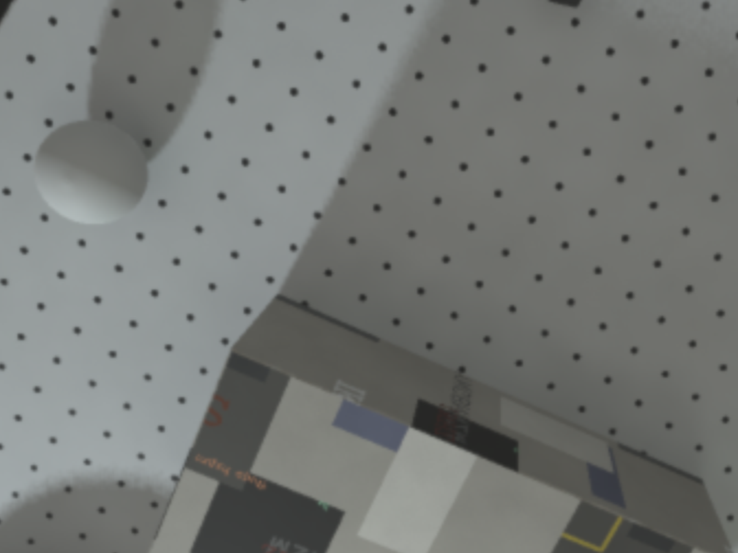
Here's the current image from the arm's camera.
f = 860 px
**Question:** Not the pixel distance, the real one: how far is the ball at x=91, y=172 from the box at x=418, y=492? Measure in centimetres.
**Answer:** 18.1 centimetres

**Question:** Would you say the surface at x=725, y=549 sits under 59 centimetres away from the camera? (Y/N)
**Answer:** Y

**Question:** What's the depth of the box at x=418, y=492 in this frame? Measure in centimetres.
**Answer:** 34.3 centimetres

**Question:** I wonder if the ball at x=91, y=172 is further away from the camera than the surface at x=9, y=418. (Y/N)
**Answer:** N

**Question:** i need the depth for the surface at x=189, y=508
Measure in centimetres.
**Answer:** 36.0 centimetres

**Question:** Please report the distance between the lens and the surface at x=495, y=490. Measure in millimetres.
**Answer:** 338 millimetres

